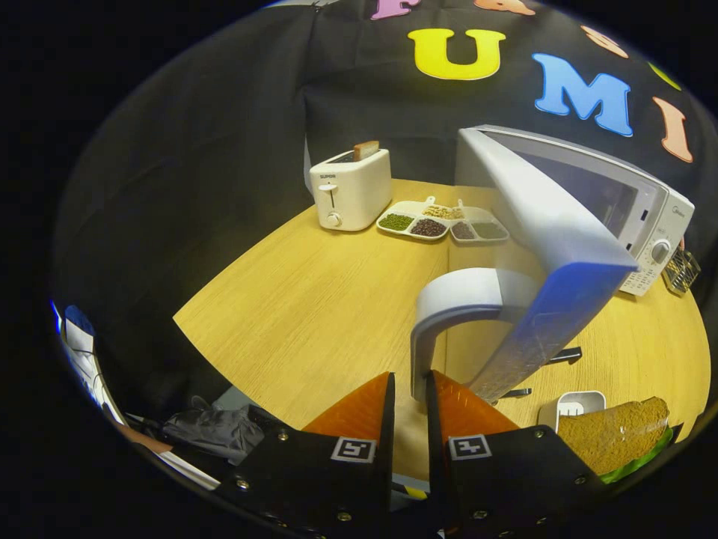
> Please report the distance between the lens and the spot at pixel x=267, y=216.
around 935 mm
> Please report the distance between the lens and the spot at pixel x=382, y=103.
around 673 mm
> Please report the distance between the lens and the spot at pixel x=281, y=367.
around 295 mm
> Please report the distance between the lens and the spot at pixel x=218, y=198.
around 728 mm
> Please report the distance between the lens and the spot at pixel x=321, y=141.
around 908 mm
